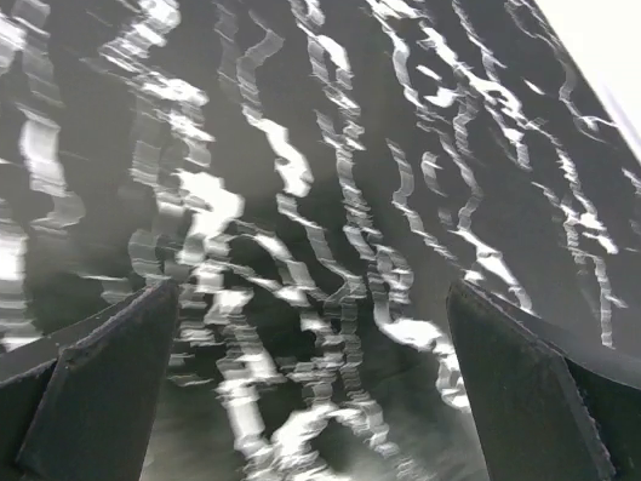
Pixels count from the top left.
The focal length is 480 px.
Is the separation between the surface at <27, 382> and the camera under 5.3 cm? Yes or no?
No
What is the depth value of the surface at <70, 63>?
Around 30.6 cm.
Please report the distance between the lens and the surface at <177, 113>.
Looks like 29.7 cm.
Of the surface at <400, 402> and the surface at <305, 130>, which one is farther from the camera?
The surface at <305, 130>.
